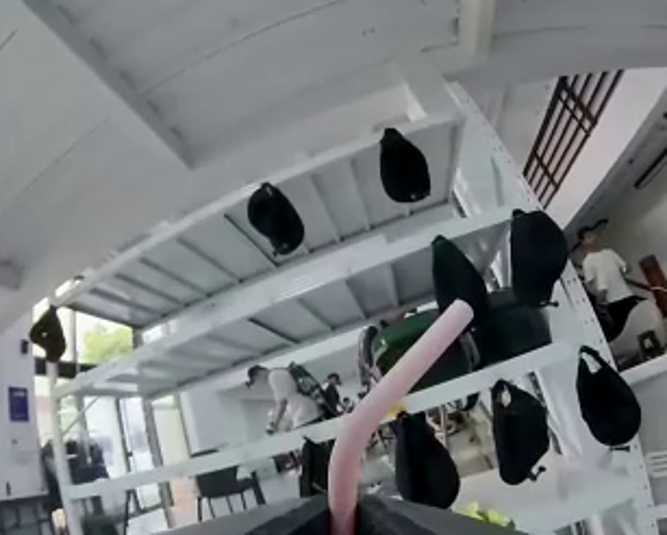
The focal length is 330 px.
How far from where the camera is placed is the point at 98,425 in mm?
4157

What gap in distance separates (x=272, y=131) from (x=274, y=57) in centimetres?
42.8

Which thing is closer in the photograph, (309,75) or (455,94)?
(455,94)

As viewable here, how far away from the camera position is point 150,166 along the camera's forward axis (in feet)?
6.955

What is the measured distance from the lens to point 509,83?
1968mm

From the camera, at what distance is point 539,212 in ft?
2.727

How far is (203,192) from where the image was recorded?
2165mm

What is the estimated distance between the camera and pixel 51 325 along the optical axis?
118.5 centimetres

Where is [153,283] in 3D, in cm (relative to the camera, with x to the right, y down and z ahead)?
(-86.5, 5.3, 147.9)

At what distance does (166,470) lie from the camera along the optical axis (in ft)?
2.849

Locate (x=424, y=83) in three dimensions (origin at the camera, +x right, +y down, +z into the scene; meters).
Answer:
(0.515, -1.083, 1.831)

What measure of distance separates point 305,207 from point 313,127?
2.887 feet

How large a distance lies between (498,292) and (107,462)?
226.38 inches

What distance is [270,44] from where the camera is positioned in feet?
5.668

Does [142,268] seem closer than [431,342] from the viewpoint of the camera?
No

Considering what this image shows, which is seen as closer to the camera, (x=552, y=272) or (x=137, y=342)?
(x=552, y=272)

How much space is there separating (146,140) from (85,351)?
458.5 cm
